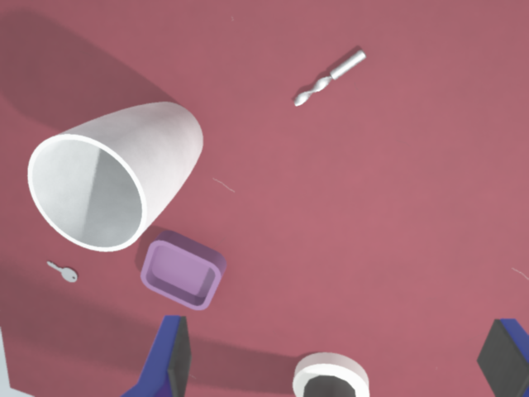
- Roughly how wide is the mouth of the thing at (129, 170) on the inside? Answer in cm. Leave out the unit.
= 8.0
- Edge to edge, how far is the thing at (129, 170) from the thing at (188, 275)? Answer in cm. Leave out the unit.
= 7.2
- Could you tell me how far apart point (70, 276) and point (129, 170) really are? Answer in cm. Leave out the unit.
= 31.6
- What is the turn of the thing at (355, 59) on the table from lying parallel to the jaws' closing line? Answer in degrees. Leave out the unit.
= 39
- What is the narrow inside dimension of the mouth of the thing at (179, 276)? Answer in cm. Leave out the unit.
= 6.2
